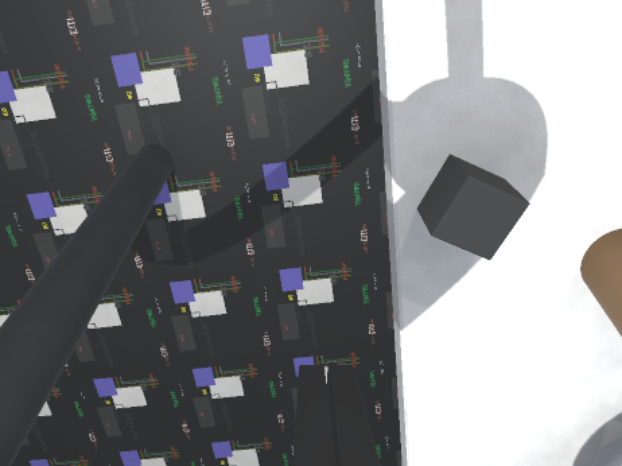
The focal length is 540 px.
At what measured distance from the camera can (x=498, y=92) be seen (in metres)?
0.292

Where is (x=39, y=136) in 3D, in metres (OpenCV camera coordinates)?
(-0.628, -0.223, 1.222)

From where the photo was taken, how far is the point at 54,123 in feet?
3.969

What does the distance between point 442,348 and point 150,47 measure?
101.1cm

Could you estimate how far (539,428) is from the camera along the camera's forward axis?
0.404 meters

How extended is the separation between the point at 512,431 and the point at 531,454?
2.9cm

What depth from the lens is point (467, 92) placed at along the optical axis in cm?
29.1

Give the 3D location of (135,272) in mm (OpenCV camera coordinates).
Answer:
(-457, 103, 1395)

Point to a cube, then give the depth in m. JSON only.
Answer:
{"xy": [471, 208], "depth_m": 0.281}

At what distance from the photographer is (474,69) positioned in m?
0.286

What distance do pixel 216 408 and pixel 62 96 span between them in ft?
3.182

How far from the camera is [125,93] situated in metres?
1.188

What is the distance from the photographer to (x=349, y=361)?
1.553 m

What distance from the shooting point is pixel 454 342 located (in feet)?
1.201
